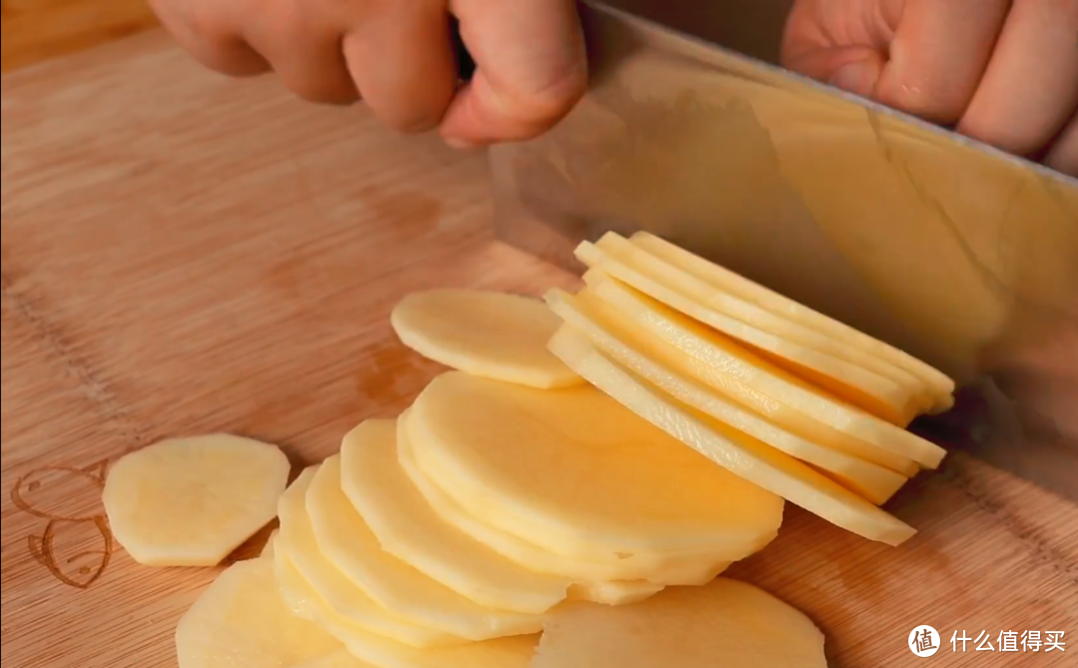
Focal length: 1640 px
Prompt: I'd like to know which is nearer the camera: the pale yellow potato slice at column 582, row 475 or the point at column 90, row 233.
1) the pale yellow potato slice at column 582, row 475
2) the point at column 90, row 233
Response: 1

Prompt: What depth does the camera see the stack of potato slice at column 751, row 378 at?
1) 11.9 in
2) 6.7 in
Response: 1

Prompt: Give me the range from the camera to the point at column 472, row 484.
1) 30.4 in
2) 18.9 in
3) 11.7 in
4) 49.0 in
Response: 3

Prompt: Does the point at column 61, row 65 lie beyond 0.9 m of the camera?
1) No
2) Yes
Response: 1

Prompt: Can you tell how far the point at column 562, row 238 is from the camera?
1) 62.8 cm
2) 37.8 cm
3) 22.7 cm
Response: 2

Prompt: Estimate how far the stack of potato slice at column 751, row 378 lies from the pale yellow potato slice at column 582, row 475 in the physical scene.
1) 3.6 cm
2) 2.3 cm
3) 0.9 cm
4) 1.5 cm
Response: 1

